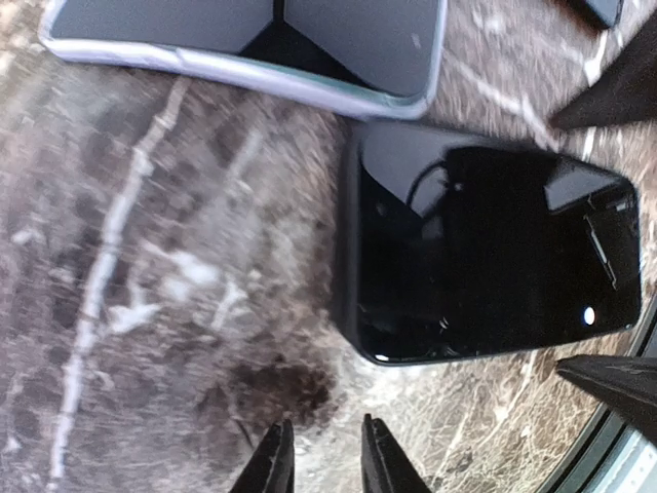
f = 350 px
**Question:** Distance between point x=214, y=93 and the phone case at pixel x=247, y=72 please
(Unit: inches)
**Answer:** 0.7 inches

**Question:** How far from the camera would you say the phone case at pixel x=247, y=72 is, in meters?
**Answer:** 0.099 meters

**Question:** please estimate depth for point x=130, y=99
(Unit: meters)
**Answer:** 0.106 meters

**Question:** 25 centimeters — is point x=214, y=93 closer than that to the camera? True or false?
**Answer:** true

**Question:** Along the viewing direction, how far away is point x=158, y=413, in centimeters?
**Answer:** 10.7 centimeters

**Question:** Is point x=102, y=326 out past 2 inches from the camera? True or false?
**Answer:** true

